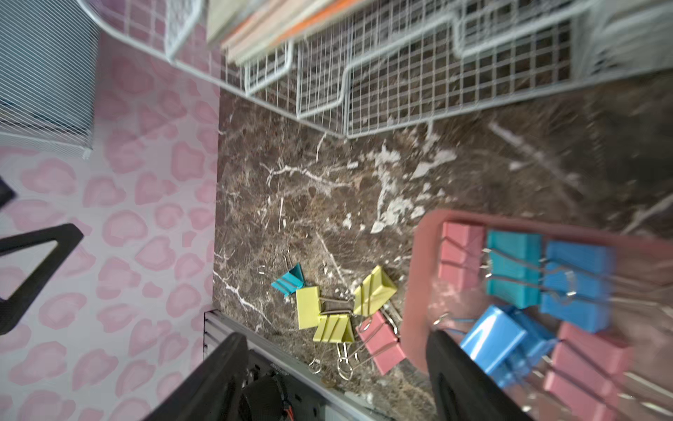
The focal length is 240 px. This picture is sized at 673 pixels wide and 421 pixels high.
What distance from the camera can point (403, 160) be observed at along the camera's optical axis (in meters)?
0.265

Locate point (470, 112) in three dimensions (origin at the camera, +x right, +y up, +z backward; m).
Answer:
(0.130, 0.087, -0.222)

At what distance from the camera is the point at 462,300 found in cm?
22.1

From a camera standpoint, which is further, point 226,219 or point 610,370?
point 226,219

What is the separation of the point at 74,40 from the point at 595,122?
0.639 metres

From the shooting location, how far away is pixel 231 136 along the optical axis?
0.546 metres

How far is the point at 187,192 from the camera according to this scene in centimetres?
57.9

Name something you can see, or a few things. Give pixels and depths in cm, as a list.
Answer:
- storage box [418, 254]: 24.4 cm

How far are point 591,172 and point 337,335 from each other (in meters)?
0.275

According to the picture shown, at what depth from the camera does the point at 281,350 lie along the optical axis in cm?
39.6

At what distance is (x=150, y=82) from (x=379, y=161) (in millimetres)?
568

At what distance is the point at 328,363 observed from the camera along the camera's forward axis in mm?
326

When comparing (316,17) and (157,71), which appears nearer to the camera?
(316,17)

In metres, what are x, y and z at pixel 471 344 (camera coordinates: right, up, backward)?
(0.107, -0.097, -0.183)

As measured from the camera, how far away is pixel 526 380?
0.186 m

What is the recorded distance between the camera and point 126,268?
1.613 feet

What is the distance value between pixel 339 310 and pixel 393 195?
0.157 meters
